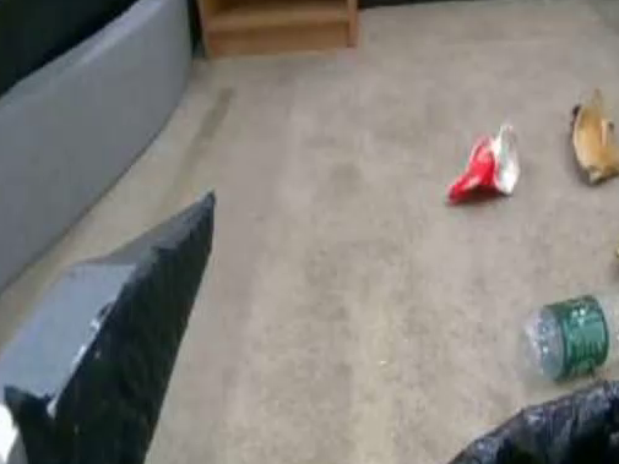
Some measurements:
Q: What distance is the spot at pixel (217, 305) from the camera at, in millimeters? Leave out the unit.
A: 818
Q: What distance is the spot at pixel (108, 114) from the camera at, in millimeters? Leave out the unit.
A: 1106
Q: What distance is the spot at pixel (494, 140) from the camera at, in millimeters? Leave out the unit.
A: 914
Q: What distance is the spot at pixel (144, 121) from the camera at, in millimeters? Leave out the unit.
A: 1212
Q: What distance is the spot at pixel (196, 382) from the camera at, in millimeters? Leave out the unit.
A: 711
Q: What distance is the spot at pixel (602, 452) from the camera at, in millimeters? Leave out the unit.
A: 222
